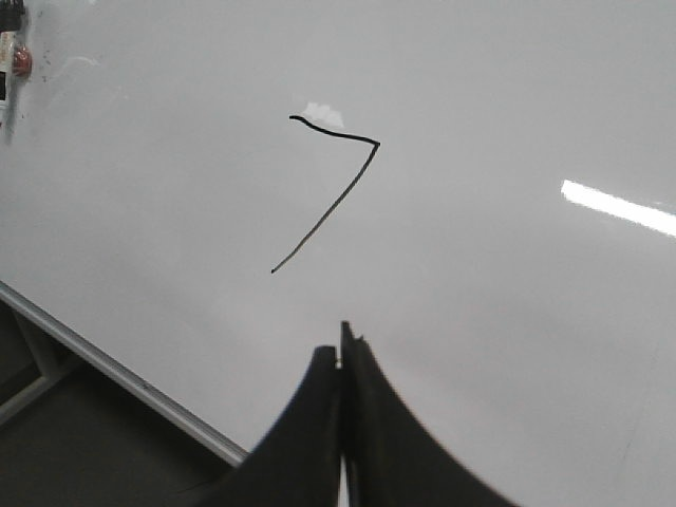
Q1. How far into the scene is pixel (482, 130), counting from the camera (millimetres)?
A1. The camera is 350 mm from pixel (482, 130).

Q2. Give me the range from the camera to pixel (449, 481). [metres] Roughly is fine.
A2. 0.07 m.

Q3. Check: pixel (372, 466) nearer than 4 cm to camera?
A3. No

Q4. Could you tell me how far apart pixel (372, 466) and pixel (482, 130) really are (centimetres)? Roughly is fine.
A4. 31 cm

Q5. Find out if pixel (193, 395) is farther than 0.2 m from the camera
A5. Yes

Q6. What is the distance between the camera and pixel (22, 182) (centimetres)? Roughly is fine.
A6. Around 55 cm.

